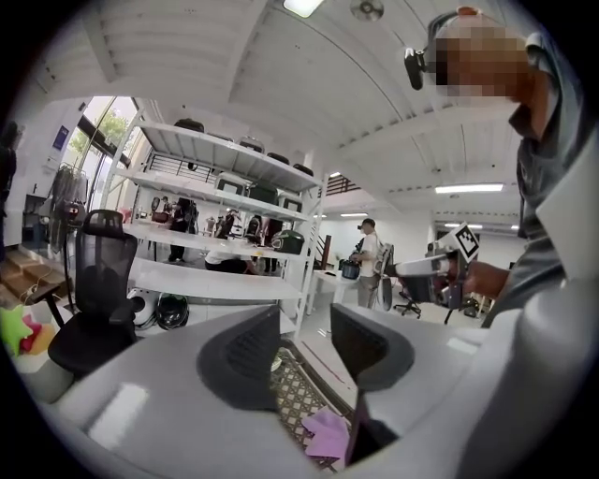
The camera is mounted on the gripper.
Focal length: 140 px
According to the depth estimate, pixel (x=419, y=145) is 1.5 m from the camera.
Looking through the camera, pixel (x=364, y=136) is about 1.8 m away.
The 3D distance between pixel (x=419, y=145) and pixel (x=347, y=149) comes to 1.2 m.
